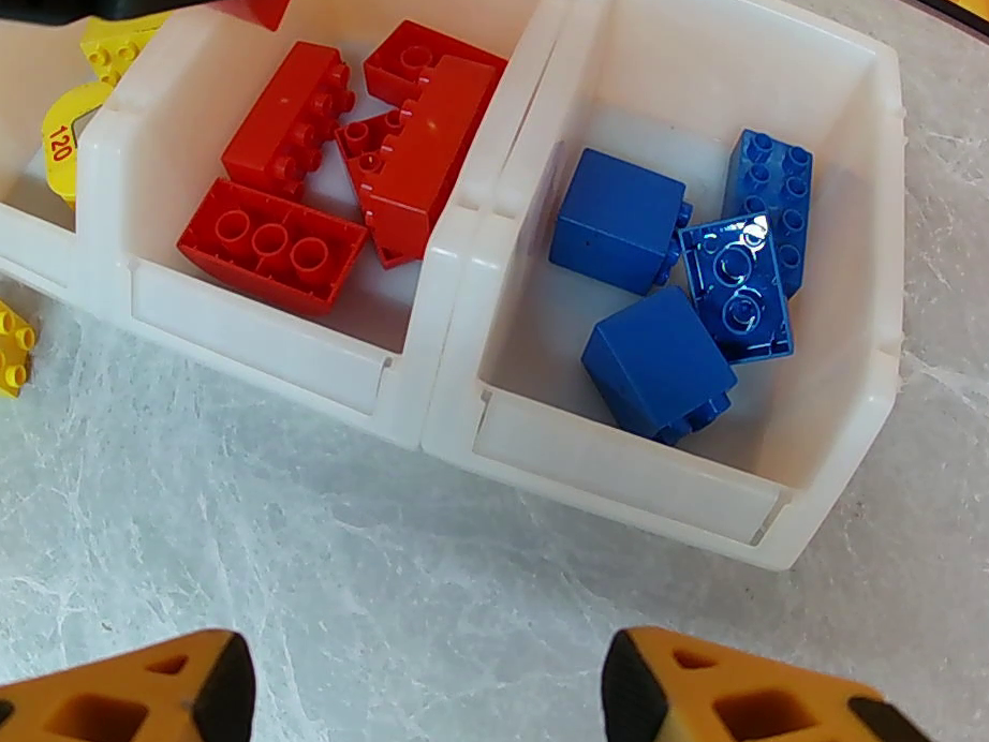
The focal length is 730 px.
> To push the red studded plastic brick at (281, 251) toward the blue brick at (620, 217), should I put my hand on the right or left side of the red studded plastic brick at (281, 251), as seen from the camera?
Left.
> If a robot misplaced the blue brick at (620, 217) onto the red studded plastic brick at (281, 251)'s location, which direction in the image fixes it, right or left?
Right.
